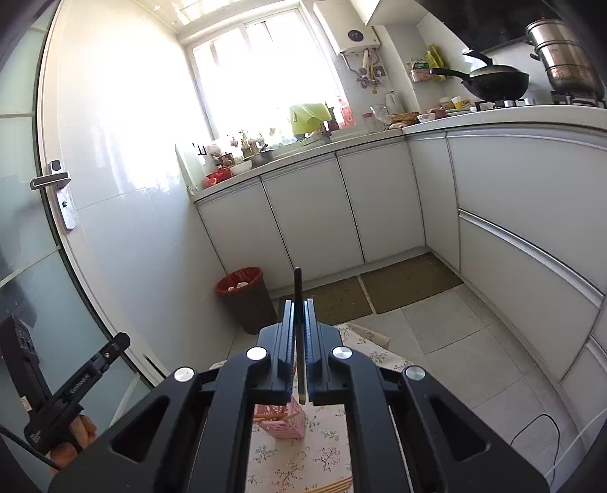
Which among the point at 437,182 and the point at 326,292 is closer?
the point at 437,182

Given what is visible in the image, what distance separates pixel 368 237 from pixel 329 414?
100.0cm

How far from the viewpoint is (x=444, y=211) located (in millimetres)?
926

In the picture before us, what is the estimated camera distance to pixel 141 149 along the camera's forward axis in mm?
788

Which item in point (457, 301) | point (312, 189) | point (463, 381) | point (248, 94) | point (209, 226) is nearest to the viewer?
point (463, 381)

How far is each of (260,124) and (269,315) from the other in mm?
1392

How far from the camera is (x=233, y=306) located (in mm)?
1120

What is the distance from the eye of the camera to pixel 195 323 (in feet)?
3.033

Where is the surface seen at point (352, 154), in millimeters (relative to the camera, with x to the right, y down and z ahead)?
(270, -487, 1093)

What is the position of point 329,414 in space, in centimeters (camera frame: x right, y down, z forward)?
(6.6, 35.7, 41.7)

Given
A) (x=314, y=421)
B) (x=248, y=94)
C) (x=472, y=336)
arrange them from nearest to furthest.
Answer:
(x=314, y=421) < (x=472, y=336) < (x=248, y=94)

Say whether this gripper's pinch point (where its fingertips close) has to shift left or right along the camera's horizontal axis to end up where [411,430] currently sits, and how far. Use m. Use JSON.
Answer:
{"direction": "right", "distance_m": 0.032}

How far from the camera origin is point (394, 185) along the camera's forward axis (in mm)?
1140

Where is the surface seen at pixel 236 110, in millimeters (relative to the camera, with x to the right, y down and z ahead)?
(-501, -1126, 1575)

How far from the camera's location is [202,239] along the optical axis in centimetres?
119.4

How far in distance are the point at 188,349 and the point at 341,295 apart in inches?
32.57

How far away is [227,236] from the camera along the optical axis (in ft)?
4.169

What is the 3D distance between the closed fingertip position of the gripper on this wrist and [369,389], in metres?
0.073

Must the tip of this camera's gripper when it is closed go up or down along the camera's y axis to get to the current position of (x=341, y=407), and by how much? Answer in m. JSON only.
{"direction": "down", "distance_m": 0.308}

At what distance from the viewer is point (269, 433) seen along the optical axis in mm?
371

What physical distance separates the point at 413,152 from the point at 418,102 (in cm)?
48.7

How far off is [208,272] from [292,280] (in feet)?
1.600

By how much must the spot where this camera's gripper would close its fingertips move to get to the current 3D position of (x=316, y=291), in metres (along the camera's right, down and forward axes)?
(0.101, 0.203, 1.241)

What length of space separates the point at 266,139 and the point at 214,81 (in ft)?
2.444

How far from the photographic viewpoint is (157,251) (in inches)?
31.75

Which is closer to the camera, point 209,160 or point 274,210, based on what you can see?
point 274,210

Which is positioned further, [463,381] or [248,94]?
[248,94]
